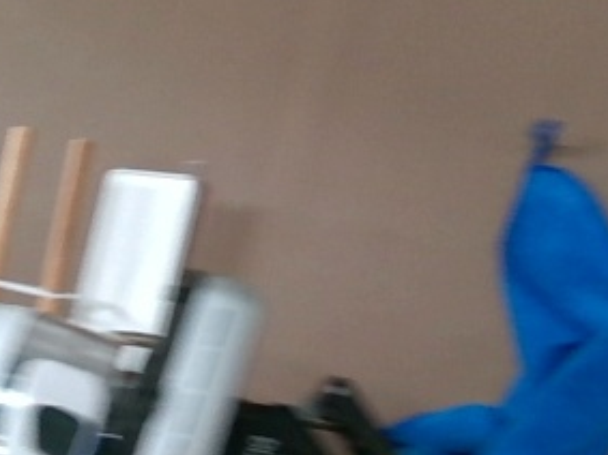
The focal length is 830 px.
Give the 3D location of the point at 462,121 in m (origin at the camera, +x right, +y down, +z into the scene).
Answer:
(0.104, -0.069, 0.579)

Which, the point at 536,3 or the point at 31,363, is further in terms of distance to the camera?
the point at 536,3

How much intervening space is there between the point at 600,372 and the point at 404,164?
0.644 ft

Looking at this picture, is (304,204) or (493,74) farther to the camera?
(304,204)

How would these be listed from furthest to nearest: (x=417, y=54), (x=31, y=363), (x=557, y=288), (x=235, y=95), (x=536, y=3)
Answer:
(x=235, y=95), (x=417, y=54), (x=536, y=3), (x=557, y=288), (x=31, y=363)

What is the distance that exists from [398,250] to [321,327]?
78mm

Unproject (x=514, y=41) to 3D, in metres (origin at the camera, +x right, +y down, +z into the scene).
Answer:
(0.135, -0.119, 0.573)

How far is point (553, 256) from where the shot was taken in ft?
1.703

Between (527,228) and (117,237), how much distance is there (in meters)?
0.358

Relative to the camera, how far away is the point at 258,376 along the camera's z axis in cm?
61.6

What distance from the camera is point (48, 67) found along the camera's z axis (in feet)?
2.796

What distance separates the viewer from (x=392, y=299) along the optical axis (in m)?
0.573

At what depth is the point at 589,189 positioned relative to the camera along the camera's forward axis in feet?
1.709

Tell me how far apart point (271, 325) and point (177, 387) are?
0.977 feet

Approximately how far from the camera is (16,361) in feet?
1.114

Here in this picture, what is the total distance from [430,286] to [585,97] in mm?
148

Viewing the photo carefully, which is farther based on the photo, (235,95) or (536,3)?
(235,95)

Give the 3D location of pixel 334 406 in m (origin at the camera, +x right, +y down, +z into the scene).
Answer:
(0.014, 0.084, 0.384)

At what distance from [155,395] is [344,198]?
0.314 metres

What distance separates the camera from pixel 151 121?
74.6 centimetres

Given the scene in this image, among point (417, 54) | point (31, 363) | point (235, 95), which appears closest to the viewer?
point (31, 363)

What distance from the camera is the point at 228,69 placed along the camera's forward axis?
709 millimetres

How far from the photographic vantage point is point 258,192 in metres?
0.659
